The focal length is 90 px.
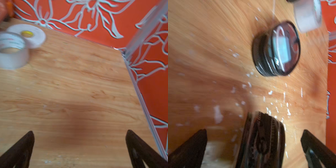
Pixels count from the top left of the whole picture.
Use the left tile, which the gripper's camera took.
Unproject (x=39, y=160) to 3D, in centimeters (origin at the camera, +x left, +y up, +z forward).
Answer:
(8.1, -13.0, 17.2)

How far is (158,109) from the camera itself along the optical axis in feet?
1.199

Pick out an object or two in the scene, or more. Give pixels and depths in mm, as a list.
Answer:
- bare wooden table [65,87]: 272 mm

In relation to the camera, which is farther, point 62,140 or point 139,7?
point 139,7

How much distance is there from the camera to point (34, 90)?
238mm

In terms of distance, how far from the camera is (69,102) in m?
0.251

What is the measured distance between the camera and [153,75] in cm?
40.6

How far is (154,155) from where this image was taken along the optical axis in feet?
0.219

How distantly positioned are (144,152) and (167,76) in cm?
39.4

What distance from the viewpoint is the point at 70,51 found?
1.217 ft

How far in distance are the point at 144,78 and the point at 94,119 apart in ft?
1.092

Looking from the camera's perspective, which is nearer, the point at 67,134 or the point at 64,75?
the point at 67,134

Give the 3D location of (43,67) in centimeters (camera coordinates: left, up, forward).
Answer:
(12.6, 4.9, 28.5)

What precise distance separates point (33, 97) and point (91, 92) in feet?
0.537

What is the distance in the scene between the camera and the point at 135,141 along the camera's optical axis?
0.083 m

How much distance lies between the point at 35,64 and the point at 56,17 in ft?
0.836

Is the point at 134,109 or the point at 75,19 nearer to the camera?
the point at 134,109

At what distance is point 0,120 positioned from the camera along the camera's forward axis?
18.2 centimetres
